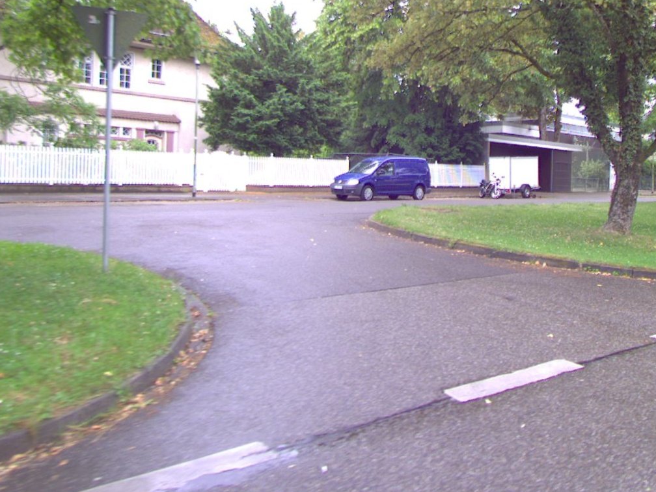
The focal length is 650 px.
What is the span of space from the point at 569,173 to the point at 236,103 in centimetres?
2657

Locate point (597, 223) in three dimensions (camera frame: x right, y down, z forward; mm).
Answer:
(7197, -560, 16840)

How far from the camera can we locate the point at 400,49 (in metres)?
16.7

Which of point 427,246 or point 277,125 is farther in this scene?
point 277,125

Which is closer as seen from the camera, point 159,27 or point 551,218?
point 159,27

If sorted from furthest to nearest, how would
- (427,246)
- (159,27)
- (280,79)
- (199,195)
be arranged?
(280,79), (199,195), (427,246), (159,27)

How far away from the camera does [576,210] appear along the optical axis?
19.7 meters

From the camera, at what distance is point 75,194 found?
21522mm

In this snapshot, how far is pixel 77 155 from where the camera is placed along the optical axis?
23246 millimetres

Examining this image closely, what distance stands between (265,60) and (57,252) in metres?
21.2

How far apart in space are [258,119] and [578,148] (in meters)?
26.8

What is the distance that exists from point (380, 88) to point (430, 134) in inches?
149

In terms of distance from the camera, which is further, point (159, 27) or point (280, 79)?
point (280, 79)

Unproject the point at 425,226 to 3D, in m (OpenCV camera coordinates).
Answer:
(2.07, -0.41, 13.55)

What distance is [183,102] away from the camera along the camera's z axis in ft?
109

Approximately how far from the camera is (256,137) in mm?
28239

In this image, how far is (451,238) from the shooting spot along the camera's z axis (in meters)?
12.3

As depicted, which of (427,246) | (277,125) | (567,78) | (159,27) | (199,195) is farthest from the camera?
(277,125)

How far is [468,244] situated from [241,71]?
19.0 metres

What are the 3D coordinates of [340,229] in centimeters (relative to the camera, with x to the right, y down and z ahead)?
(27, -35, 1386)

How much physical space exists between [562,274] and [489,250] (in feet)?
6.93

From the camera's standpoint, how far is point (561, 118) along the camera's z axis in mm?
47834

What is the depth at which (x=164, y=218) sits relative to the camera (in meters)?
14.3
